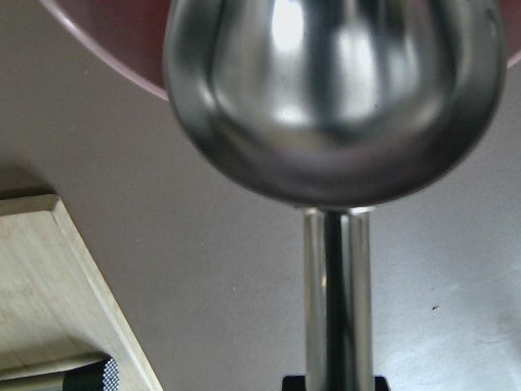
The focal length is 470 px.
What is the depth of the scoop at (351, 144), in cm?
13.1
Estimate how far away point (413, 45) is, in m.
0.126
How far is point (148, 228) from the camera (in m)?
0.331
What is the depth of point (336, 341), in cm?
10.6
